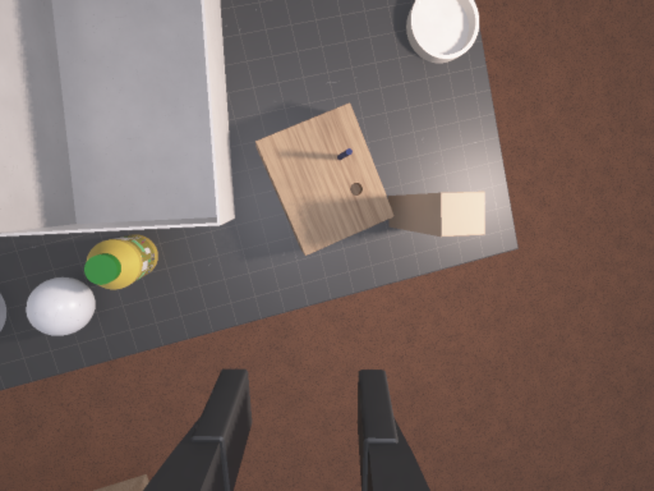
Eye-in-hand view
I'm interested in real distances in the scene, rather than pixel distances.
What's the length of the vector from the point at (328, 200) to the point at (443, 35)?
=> 11 in
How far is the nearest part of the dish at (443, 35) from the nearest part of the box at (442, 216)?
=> 7 in
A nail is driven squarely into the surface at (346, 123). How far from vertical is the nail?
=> 0°
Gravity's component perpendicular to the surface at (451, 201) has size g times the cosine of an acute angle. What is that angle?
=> 0°
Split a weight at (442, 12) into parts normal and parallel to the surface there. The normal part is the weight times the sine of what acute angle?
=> 90°
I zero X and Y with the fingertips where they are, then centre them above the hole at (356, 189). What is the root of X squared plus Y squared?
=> 5 in
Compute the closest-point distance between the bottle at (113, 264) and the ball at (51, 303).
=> 1 in
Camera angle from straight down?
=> 10°
